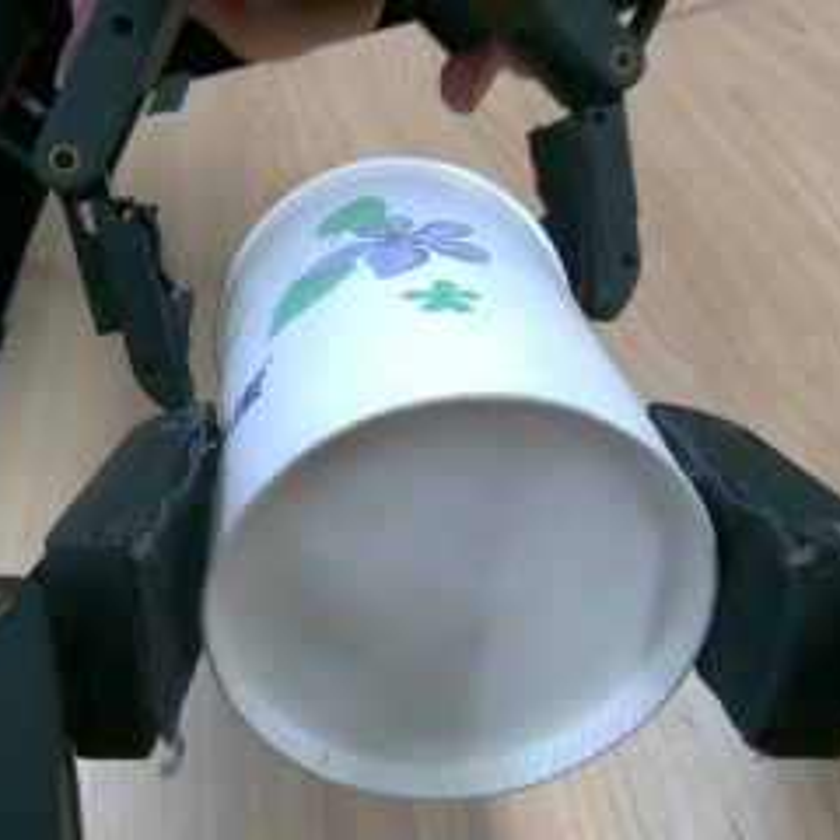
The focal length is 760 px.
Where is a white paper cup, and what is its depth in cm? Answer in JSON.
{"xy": [460, 586], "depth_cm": 7.6}
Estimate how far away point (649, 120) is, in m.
0.352
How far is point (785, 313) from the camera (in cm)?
26.1
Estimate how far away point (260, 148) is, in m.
0.399
